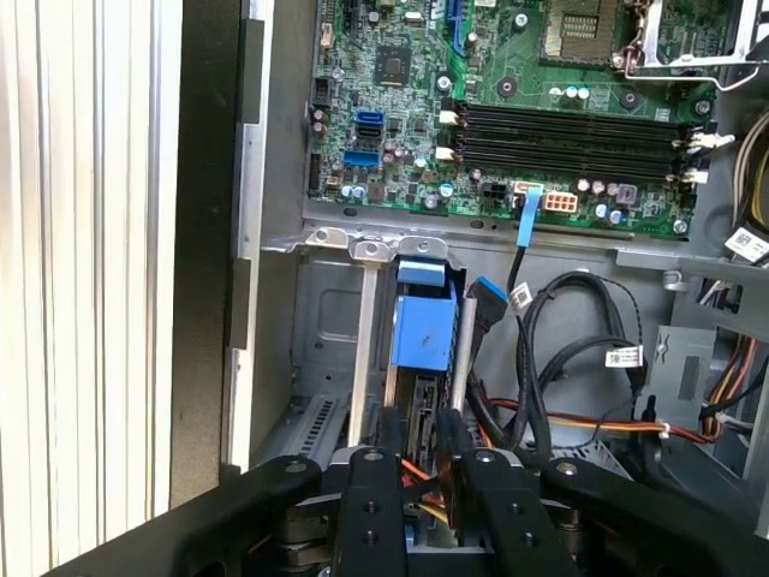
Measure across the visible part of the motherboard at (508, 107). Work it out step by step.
True size ~ 23.8 cm
Endpoints: (313, 91), (712, 124)
Size in the image = sqrt((712 - 313)**2 + (124 - 91)**2) = 400 px
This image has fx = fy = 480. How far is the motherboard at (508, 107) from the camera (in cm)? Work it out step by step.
Depth = focal length * true size / size in the image = 480 * 23.8 / 400 = 28.6 cm
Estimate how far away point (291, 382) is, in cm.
33.5
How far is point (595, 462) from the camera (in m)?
0.316
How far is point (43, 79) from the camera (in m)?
0.333
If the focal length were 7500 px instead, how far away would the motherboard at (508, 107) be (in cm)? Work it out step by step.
Depth = focal length * true size / size in the image = 7500 * 23.8 / 400 = 446.2 cm
